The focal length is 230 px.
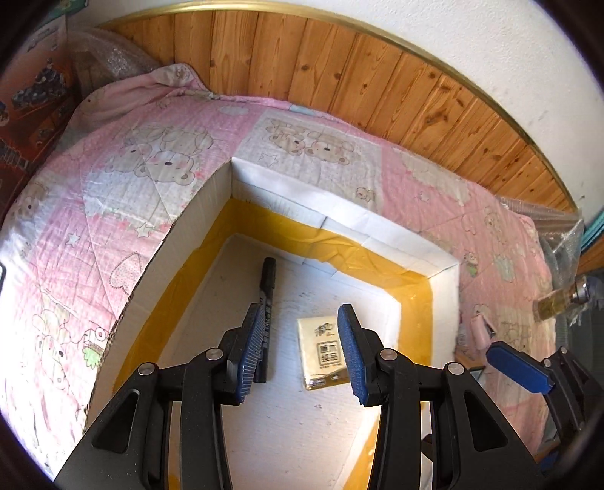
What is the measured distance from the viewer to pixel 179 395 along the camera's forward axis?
0.203ft

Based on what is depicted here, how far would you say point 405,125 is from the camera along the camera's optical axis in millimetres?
445

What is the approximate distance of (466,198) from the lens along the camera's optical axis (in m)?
0.468

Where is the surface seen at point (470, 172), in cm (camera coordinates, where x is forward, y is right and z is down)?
(54.9, 53.4, -24.0)

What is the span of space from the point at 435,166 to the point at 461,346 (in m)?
0.434

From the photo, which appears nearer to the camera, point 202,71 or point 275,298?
point 275,298

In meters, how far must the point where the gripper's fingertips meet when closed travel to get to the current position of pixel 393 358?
0.067

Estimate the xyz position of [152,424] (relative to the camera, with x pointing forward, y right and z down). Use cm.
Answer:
(4.3, -4.3, 5.2)

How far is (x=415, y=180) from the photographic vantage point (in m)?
0.431

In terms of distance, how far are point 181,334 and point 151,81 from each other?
45.4cm

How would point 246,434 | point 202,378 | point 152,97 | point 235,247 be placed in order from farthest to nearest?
point 152,97 > point 235,247 > point 246,434 > point 202,378

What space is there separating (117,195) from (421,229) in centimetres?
49.2

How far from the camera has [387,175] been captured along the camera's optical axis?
0.410 metres

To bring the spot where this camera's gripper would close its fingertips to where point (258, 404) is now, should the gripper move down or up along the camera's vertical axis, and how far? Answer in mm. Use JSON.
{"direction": "down", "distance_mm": 120}

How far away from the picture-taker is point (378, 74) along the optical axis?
1.100 feet

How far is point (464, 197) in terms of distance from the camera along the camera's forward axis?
470 millimetres

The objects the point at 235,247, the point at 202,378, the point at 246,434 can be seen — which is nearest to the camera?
the point at 202,378

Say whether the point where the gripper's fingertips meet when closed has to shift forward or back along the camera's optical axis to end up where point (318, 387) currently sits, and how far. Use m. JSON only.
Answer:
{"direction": "forward", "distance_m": 0.063}

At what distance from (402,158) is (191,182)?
43.5 centimetres

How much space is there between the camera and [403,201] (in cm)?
38.6

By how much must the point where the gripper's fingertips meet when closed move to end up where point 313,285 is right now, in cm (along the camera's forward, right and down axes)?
(13.6, 1.6, 0.6)

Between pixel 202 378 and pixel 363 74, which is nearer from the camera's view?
pixel 202 378

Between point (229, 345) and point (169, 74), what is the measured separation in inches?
18.64

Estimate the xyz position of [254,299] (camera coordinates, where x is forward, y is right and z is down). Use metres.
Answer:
(0.240, -0.047, 0.053)

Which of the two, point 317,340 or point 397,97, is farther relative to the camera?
point 397,97

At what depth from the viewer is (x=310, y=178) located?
353 mm

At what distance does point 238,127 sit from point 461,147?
57.3cm
